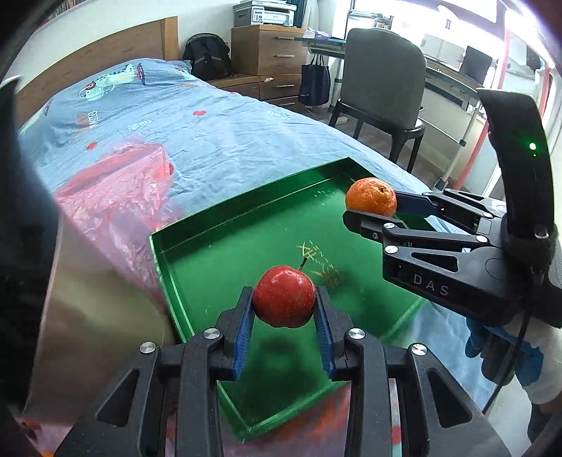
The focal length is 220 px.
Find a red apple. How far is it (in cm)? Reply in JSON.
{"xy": [283, 301], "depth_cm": 9.7}
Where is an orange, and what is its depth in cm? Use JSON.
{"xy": [371, 201], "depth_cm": 15.4}
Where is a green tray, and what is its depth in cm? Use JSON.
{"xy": [218, 225], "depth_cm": 25.6}
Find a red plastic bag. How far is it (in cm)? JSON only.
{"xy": [116, 190], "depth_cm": 28.1}
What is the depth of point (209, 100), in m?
0.590
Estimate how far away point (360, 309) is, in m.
0.201
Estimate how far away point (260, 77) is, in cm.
123.9
